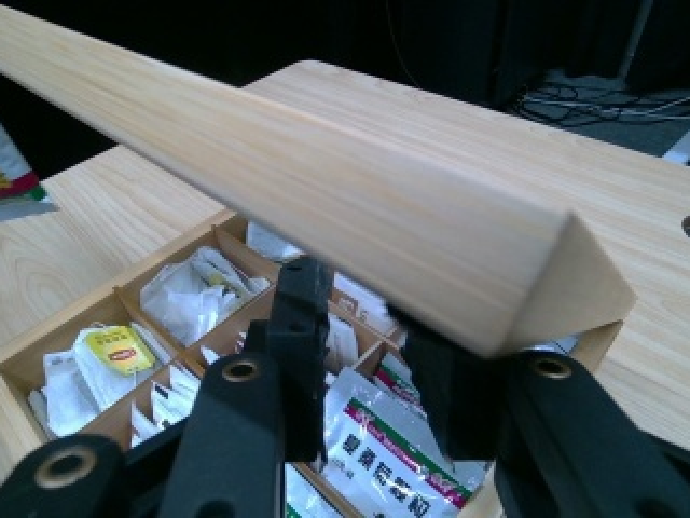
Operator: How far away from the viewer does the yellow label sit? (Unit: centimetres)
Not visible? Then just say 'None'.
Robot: 24.0
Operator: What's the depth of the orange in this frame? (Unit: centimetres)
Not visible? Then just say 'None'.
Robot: None
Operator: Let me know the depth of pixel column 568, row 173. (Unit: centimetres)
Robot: 44.1
